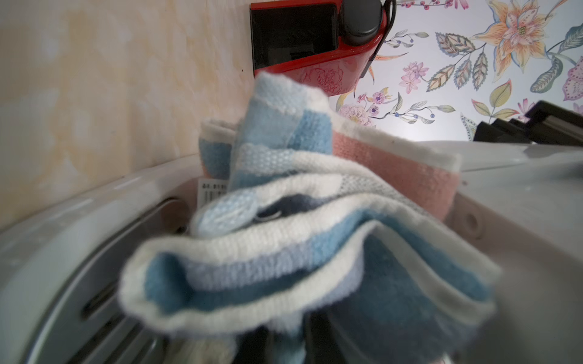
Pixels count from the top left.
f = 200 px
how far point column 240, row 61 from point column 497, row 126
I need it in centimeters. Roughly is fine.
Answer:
28 cm.
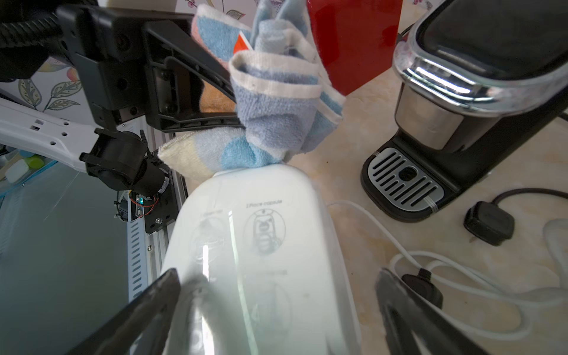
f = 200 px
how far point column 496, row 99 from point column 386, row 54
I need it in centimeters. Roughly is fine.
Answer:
37 cm.
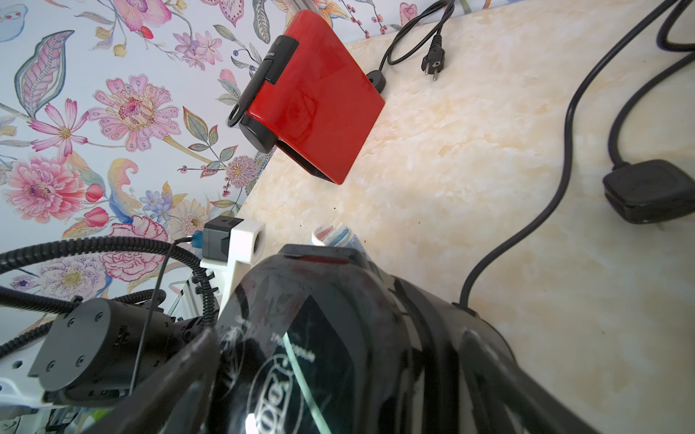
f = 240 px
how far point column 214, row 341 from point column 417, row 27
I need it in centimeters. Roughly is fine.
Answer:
62 cm.
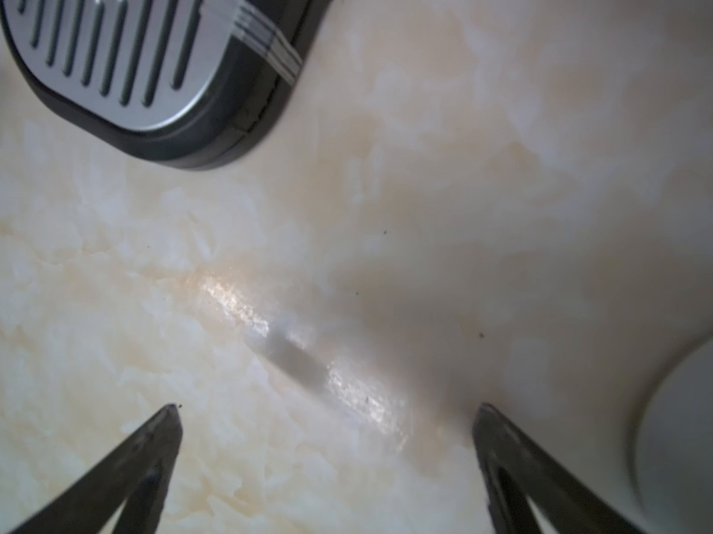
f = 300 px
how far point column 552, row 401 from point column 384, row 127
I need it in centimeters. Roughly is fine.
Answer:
10 cm.
